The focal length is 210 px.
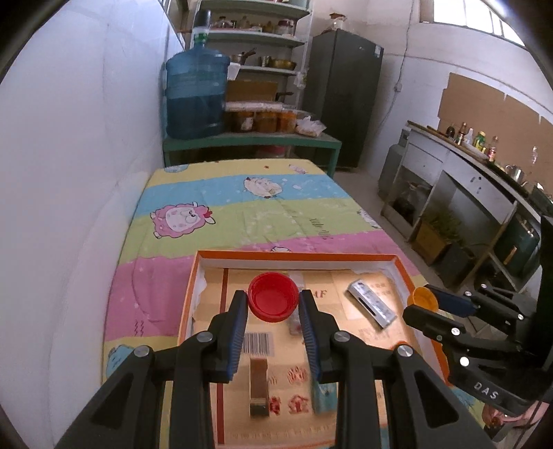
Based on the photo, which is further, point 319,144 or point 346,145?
point 346,145

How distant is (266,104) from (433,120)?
1.54 metres

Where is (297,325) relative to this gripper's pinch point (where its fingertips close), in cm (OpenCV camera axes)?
(2.7, 5.9, 9.3)

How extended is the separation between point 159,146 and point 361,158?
2.18m

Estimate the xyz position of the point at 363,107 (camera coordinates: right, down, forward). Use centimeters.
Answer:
(89.0, -132.1, 164.6)

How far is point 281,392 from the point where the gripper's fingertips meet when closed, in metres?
0.12

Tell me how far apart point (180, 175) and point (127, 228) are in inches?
8.71

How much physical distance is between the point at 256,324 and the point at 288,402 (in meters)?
0.09

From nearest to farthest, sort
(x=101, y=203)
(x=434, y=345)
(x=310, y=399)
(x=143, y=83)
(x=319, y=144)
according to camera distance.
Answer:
(x=310, y=399) < (x=434, y=345) < (x=101, y=203) < (x=143, y=83) < (x=319, y=144)

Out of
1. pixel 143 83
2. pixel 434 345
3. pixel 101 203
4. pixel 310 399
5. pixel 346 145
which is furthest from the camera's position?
pixel 346 145

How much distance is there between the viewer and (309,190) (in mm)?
495

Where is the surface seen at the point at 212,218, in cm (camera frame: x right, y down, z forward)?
(-11.0, -4.1, 36.8)

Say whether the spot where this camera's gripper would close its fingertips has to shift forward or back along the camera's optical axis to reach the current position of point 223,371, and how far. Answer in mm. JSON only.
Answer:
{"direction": "back", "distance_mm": 66}

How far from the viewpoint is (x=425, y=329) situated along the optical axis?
11.6 cm

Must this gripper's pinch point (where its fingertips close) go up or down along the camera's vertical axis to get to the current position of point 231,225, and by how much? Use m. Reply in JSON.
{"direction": "up", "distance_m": 0.062}

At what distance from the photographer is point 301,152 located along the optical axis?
2128mm

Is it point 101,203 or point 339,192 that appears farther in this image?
point 339,192

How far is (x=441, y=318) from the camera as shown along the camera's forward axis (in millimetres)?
110

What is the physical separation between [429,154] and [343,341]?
139.7 centimetres

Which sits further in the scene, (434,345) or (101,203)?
(101,203)

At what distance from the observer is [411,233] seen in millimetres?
1204

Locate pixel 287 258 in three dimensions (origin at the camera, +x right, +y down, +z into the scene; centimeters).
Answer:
(1.8, 2.2, 28.1)

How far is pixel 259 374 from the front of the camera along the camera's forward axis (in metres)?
0.17

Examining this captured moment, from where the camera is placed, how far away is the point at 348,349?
0.231 feet

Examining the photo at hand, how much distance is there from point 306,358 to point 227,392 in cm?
8.9

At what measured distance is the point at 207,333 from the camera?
0.264 feet

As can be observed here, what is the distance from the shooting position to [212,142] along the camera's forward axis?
75.9 centimetres
